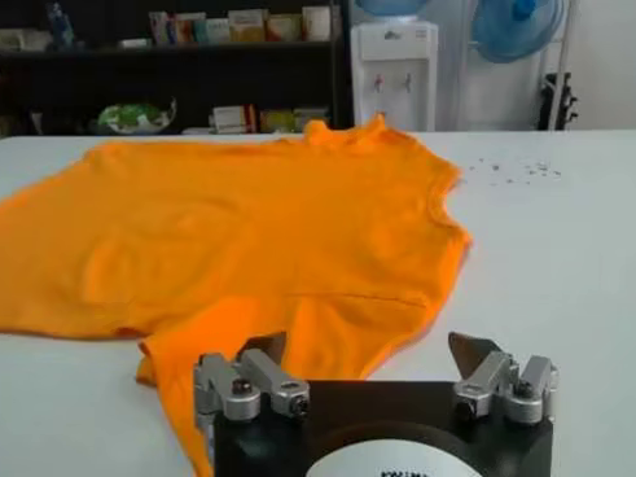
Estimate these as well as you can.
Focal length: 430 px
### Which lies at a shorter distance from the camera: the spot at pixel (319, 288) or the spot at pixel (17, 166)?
The spot at pixel (319, 288).

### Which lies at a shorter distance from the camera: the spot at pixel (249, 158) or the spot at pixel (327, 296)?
The spot at pixel (327, 296).

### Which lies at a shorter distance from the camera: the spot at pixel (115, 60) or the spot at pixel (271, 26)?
The spot at pixel (271, 26).

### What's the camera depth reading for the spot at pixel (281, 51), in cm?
183.5cm.

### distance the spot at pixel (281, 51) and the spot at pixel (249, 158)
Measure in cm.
139.3cm.

